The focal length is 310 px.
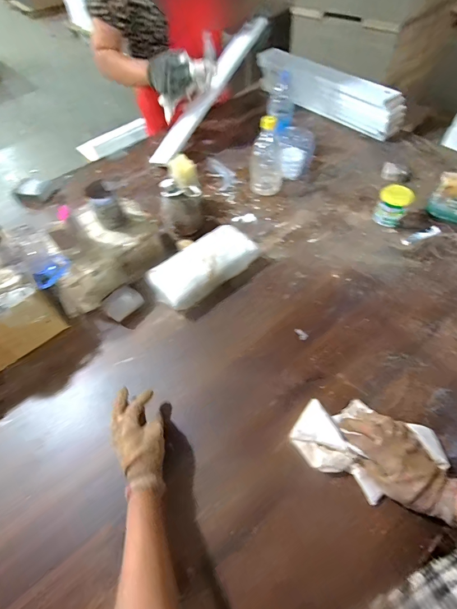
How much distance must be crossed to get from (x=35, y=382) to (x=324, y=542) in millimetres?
538

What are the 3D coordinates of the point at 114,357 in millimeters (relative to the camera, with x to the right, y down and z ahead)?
(-219, 102, 604)

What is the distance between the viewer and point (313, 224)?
772 millimetres

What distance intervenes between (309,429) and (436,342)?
0.299 metres

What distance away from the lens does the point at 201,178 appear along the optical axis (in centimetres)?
93.3

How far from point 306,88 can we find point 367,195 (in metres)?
0.514

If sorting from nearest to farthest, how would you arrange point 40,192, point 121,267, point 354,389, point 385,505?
point 385,505, point 354,389, point 121,267, point 40,192

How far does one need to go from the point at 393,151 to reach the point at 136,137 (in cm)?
160.4

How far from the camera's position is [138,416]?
1.585ft

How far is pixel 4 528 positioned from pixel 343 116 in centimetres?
127.2

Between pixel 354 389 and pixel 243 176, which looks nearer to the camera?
pixel 354 389

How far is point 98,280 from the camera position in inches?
23.98

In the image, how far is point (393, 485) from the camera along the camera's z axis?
1.365ft

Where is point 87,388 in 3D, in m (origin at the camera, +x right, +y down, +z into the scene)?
(-0.255, 0.153, 0.569)

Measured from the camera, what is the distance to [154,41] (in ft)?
3.077

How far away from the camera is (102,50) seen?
90.6cm

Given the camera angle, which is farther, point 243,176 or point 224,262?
point 243,176

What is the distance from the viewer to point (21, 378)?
0.576m

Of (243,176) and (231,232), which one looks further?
(243,176)

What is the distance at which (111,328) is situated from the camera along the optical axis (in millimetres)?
637

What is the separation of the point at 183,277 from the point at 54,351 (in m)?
0.286

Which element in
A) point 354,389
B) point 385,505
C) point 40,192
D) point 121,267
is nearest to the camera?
point 385,505

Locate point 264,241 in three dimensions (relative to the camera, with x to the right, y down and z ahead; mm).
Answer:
(84, -148, 735)
